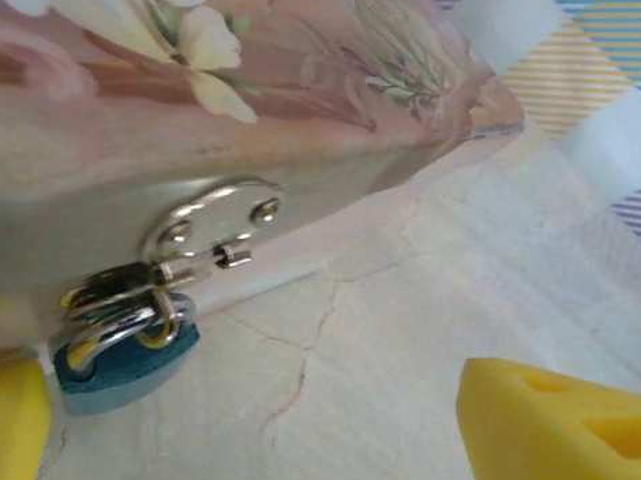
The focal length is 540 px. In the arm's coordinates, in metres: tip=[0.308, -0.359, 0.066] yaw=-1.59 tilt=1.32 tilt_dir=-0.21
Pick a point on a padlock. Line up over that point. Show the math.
Padlock: pixel (131, 366)
Spot straight below the gripper: (136, 464)
Gap right in the image ≈ -0.020 m
Gap up in the image ≈ 0.001 m
Image right, in the arm's axes = (cos(yaw), sin(yaw)) = (cos(-1.59), sin(-1.59)) = (-0.019, -1.000)
Image up, in the arm's axes = (-sin(yaw), cos(yaw)) = (1.000, -0.019)
Move = gap right * image right + gap up * image up = -0.020 * (-0.019, -1.000) + 0.001 * (1.000, -0.019) = (0.001, 0.020) m
New position = tip + move = (0.308, -0.359) + (0.001, 0.020) = (0.309, -0.339) m
Length of the move = sqrt(0.001^2 + 0.020^2) = 0.02002 m
Lined up to begin with (within 0.02 m)? 0.02002 >= 0.02, so no
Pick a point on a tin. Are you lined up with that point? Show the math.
Tin: pixel (231, 36)
Spot straight below the gripper: (136, 464)
Gap right in the image ≈ -0.031 m, ignoring height (the point only appears right of the landing spot because of the viewpoint)
Gap up in the image ≈ 0.031 m
Image right, in the arm's axes = (cos(yaw), sin(yaw)) = (cos(-1.59), sin(-1.59)) = (-0.019, -1.000)
Image up, in the arm's axes = (-sin(yaw), cos(yaw)) = (1.000, -0.019)
Move = gap right * image right + gap up * image up = -0.031 * (-0.019, -1.000) + 0.031 * (1.000, -0.019) = (0.032, 0.030) m
New position = tip + move = (0.308, -0.359) + (0.032, 0.030) = (0.340, -0.329) m
Length of the move = sqrt(0.032^2 + 0.030^2) = 0.044 m
Lined up (within 0.02 m)? 0.044 >= 0.02, so no
